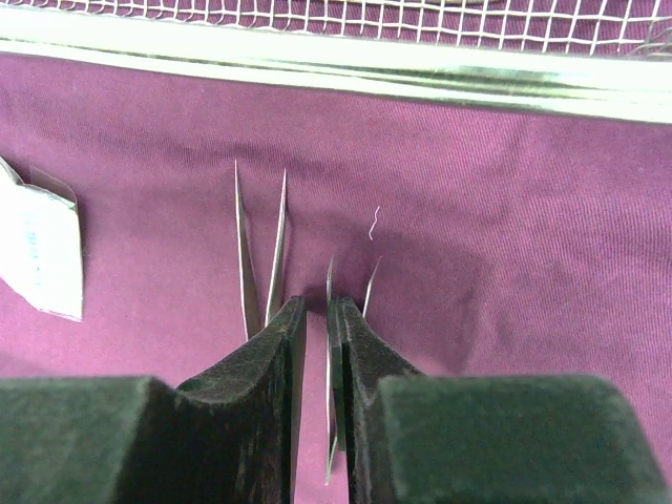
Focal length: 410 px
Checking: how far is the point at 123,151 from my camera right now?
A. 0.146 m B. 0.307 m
A

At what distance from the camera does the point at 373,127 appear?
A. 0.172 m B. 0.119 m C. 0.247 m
B

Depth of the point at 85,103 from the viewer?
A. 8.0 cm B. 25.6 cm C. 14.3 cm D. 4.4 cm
C

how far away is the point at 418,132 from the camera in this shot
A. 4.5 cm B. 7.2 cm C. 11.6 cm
C

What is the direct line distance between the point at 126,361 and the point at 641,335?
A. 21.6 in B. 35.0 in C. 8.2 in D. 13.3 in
C

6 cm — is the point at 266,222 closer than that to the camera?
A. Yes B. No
B

